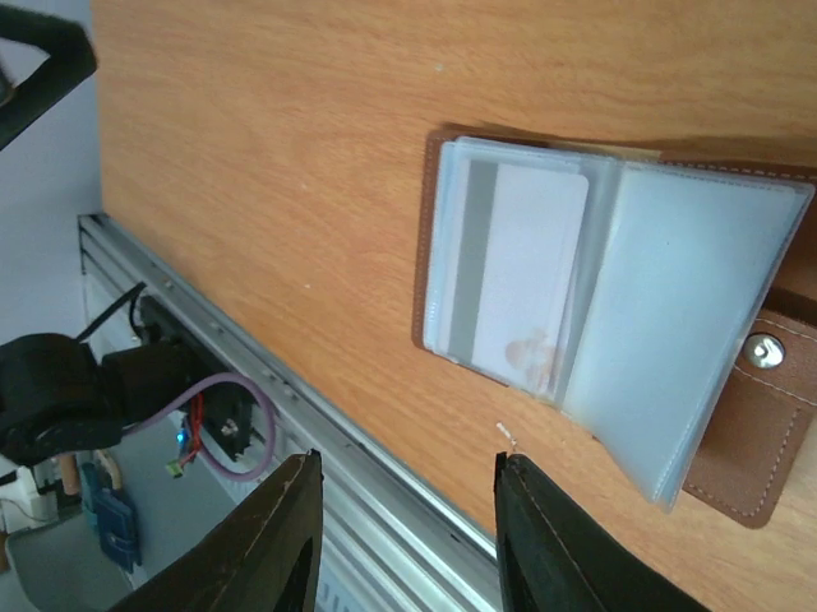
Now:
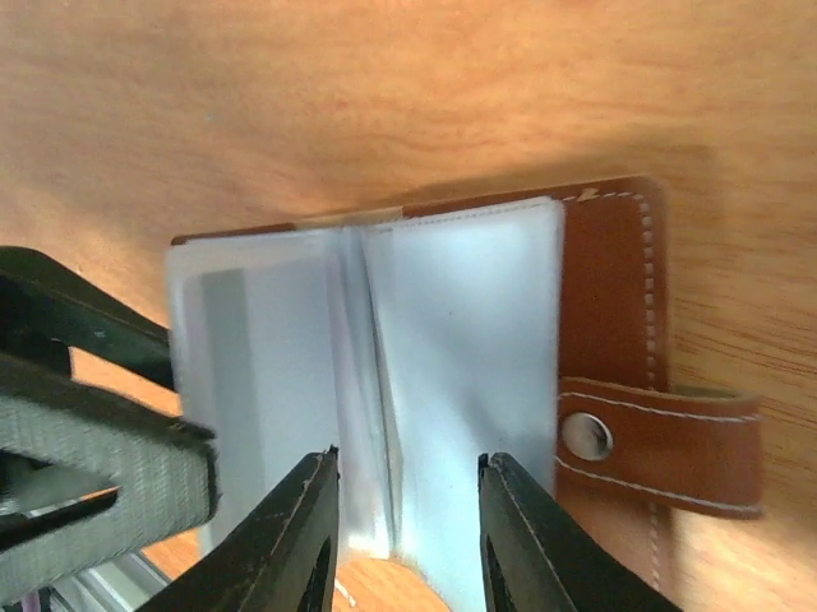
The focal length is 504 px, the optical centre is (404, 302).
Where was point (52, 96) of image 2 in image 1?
[297, 45]
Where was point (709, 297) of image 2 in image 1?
out of view
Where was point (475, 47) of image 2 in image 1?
[682, 25]
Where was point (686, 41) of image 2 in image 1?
out of view
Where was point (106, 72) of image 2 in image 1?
[349, 27]
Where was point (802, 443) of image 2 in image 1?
out of view
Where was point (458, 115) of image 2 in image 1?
[659, 78]
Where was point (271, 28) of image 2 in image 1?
[504, 0]
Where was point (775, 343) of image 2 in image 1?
out of view
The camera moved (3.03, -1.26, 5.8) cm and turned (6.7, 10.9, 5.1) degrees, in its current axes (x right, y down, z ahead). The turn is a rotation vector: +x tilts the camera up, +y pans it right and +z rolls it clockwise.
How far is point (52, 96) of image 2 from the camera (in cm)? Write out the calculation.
Match in image 1: (297, 45)
Lens distortion: small
With the camera's turn undone = (297, 45) rotated by (-6.7, -10.9, -5.1) degrees = (179, 117)
Parallax in x = 179 - 52 = 127 px
Pixels from centre = 179 - 404 = -225 px
Depth = (focal length * move right - pixels from centre * move ahead) / parallax = (504 * 3.03 - (-225) * 5.8) / 127 = (1527.12 - (-1305)) / 127 = 2832.12 / 127 = 22.3 cm
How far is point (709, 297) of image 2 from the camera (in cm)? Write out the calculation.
Match in image 1: out of view, so can't triangulate
Estimated depth ~ 9.8 cm
